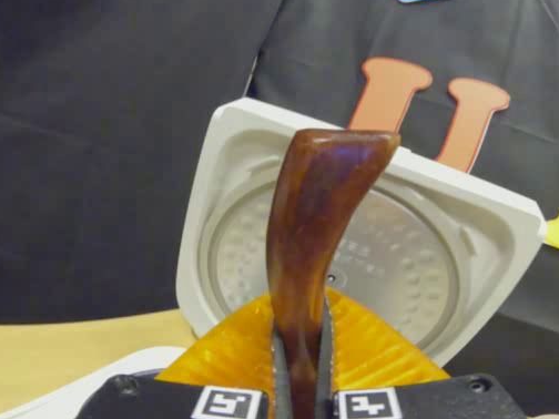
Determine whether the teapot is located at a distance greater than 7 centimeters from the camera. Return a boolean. This photo doesn't show any teapot.
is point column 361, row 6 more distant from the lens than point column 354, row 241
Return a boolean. True
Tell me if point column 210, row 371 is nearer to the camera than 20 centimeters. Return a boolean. True
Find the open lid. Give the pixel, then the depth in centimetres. column 413, row 234, 18.8 centimeters
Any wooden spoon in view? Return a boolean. True
